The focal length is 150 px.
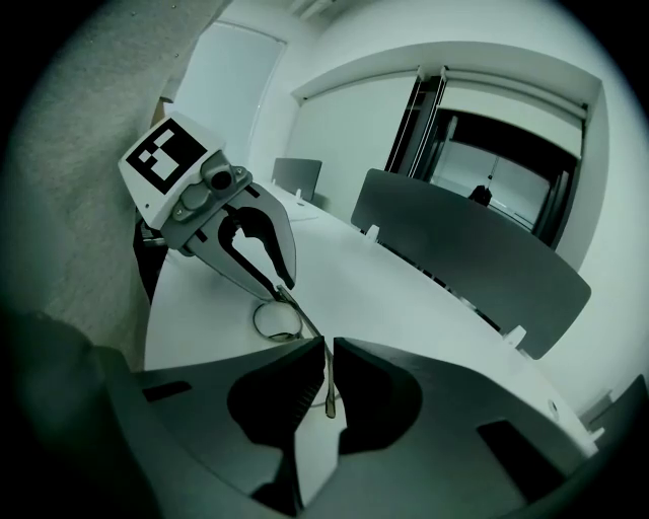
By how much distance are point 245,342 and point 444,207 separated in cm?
54.4

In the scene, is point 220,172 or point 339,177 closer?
point 220,172

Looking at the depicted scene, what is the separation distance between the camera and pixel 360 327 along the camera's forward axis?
0.657 ft

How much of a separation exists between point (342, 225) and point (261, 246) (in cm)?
43.6

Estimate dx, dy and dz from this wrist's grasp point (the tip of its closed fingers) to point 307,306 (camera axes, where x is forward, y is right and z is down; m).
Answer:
(0.102, -0.020, 0.011)

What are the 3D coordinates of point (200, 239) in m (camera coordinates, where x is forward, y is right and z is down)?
(0.118, -0.117, -0.019)

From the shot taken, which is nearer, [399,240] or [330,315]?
[330,315]

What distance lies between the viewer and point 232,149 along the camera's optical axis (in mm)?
1260

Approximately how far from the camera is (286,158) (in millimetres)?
1121

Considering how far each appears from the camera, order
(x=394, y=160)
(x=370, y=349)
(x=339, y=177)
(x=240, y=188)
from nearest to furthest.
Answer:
(x=370, y=349) < (x=240, y=188) < (x=394, y=160) < (x=339, y=177)

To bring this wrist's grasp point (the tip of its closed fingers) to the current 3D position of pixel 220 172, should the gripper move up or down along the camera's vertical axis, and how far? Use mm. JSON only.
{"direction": "up", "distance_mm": 126}

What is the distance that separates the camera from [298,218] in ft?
1.844

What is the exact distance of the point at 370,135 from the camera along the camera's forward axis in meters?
0.764

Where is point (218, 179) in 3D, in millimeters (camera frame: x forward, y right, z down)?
(105, -92, -69)

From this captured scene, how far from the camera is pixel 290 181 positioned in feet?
3.582

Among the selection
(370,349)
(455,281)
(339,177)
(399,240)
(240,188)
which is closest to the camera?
(370,349)

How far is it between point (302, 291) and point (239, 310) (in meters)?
0.095

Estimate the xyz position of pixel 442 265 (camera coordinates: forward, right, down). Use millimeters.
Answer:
(394, 344, 13)

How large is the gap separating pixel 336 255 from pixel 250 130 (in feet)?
5.962

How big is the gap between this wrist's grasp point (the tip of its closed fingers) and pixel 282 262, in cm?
7.7

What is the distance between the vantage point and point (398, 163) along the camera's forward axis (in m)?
0.747

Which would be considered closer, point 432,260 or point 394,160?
point 432,260

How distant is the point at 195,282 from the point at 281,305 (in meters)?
0.129

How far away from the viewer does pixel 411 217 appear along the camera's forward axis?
1.506 feet

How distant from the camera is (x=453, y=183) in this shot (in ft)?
2.710

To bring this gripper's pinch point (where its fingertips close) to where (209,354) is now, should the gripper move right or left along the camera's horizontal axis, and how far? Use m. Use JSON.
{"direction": "left", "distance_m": 0.105}

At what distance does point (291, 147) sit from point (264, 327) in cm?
187.7
